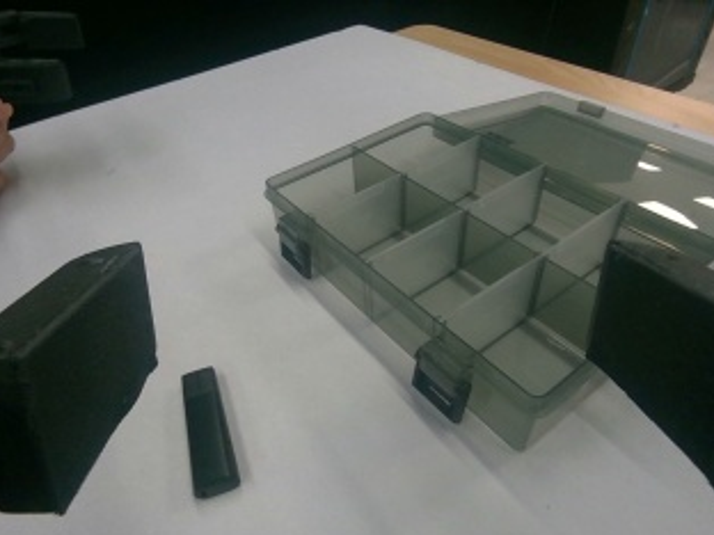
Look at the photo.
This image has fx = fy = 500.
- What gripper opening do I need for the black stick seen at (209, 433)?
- 0.7 inches
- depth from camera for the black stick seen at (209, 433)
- 8.2 inches
